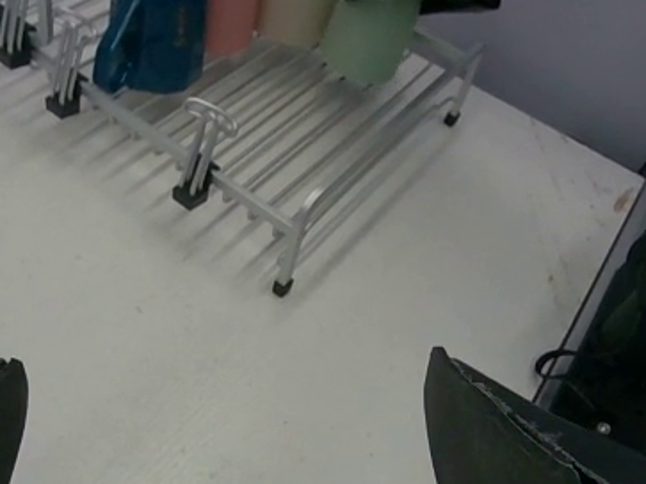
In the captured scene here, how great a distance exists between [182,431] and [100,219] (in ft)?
0.63

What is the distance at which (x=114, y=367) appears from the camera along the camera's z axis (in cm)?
46.0

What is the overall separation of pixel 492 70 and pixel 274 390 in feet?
1.64

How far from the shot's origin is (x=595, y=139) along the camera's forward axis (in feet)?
2.62

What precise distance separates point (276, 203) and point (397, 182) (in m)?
0.12

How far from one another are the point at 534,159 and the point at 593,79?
11.9 cm

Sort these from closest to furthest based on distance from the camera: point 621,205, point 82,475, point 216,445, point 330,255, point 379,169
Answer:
1. point 82,475
2. point 216,445
3. point 330,255
4. point 379,169
5. point 621,205

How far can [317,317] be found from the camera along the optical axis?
20.84 inches

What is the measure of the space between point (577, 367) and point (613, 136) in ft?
1.13

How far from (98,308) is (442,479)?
39.9 centimetres

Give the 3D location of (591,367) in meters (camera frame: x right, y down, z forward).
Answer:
(0.201, 0.095, 0.536)

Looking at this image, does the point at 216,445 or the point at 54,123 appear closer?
the point at 216,445

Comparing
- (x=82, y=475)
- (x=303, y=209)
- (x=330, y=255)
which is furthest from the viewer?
(x=330, y=255)

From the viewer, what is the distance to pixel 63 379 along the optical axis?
444mm

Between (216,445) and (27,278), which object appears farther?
(27,278)

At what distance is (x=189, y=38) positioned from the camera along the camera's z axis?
0.55m

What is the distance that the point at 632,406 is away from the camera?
1.709ft

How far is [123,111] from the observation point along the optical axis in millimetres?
529

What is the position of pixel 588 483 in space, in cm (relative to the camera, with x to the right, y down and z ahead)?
(3.1, 2.9, 8.3)

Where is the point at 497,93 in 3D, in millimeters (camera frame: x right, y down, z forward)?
(197, -168, 826)

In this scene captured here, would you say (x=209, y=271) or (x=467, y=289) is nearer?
(x=209, y=271)

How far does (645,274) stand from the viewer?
0.48 metres

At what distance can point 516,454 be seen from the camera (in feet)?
0.33
